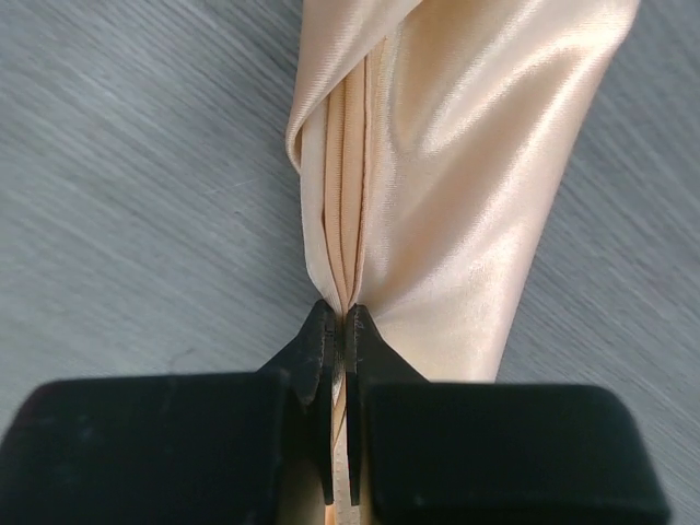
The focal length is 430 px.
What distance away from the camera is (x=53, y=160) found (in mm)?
127

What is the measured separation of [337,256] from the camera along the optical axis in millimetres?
132

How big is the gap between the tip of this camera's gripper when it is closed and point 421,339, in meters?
0.029

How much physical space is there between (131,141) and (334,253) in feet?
0.226

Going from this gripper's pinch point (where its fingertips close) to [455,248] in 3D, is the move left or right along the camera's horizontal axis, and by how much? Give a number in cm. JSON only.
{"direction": "right", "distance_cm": 3.6}

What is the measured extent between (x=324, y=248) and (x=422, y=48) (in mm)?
64

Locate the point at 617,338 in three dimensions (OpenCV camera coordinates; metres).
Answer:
(0.108, 0.031, 0.172)

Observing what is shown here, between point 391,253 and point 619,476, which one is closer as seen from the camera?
point 619,476

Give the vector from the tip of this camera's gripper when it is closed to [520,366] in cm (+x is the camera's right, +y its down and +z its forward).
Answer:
(7.1, 2.5, 2.4)

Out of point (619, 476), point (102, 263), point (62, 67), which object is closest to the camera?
point (619, 476)

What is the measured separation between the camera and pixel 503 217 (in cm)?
13.5

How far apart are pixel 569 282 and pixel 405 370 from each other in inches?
4.00

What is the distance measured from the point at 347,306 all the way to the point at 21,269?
0.356ft

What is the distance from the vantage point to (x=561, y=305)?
163mm

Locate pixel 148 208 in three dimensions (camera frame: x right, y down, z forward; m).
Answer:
(-0.064, -0.017, 0.135)

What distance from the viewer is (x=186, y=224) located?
0.138 metres

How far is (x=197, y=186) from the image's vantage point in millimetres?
134

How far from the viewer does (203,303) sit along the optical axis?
0.494 feet

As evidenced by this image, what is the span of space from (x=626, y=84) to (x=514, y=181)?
4.7cm

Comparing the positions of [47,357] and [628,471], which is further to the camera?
[47,357]

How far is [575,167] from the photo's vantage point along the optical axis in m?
0.141

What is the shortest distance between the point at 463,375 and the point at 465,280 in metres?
0.041

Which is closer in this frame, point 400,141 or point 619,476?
point 619,476

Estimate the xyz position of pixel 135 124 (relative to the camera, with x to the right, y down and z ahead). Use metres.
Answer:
(-0.063, -0.040, 0.125)

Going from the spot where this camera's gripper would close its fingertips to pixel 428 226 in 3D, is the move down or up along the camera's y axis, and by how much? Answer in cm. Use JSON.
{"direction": "up", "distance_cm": 2.9}

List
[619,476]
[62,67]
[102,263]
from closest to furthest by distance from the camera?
[619,476] → [62,67] → [102,263]

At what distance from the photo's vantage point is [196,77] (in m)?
0.121
